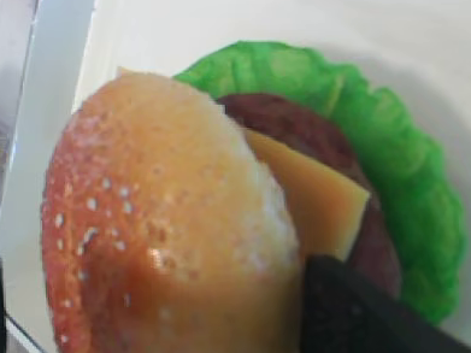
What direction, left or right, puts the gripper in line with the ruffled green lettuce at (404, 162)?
Right.

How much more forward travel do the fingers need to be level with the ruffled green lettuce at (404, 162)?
About 3.7 cm, forward only.

